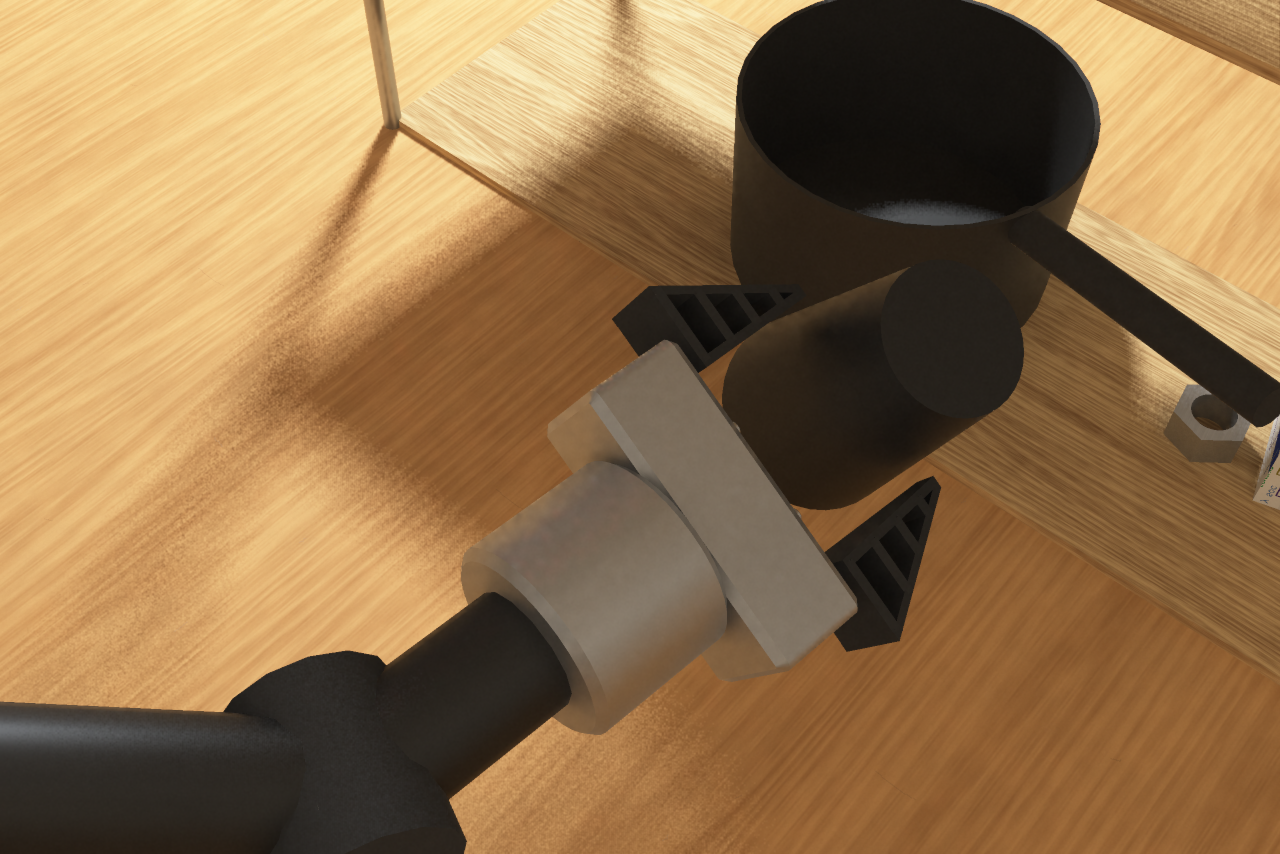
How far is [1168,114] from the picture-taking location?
1.004 meters

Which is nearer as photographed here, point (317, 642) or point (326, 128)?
point (317, 642)

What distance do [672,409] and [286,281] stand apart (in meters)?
0.502

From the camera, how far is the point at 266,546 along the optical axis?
0.791 meters

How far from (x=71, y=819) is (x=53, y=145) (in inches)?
28.09

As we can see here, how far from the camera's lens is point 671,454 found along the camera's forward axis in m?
0.462

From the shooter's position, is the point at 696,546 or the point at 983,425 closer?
the point at 696,546

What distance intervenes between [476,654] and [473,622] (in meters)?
0.012

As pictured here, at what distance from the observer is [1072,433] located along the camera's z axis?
0.832 m

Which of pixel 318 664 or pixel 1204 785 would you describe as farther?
pixel 1204 785

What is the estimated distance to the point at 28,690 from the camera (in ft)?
2.424

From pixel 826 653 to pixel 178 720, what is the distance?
419mm

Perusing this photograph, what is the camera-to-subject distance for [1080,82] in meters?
0.842

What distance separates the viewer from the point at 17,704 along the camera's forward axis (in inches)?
15.07

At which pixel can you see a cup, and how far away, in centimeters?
[873, 380], 47.8 centimeters

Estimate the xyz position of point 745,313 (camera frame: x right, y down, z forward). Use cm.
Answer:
(3.5, -3.8, 49.9)

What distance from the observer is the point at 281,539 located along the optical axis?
0.794m

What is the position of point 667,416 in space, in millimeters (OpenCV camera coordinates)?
(9, -3, 465)
